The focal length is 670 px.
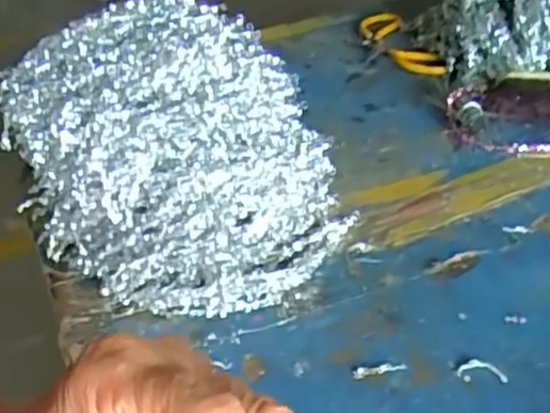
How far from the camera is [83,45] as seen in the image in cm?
52.0

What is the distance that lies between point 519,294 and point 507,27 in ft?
1.225

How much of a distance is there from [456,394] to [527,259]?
6.00 inches

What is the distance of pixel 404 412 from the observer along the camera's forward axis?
0.421 meters

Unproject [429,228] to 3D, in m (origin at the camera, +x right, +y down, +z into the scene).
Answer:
(0.131, 0.019, 0.569)

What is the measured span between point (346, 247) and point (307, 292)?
63 mm

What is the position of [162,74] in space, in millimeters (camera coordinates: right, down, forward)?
(-82, -96, 492)

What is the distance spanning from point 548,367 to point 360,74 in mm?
466

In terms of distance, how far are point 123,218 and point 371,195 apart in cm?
22.8

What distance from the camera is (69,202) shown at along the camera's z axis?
0.498 meters

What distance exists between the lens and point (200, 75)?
510 millimetres

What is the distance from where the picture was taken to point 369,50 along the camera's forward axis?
86.6 cm

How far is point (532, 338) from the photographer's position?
0.459 m

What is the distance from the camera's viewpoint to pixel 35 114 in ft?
1.652

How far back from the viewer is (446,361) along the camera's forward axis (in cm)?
44.7

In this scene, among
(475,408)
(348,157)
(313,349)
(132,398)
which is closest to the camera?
(132,398)

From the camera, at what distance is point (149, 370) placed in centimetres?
19.1

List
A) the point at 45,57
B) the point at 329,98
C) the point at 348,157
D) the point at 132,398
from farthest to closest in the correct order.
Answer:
the point at 329,98 → the point at 348,157 → the point at 45,57 → the point at 132,398

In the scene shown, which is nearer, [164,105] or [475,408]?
[475,408]

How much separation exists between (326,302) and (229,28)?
0.231 m

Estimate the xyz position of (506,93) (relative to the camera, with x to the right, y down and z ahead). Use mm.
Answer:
(239, -116, 687)

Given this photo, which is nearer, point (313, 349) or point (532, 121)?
point (313, 349)

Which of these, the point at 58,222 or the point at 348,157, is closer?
the point at 58,222
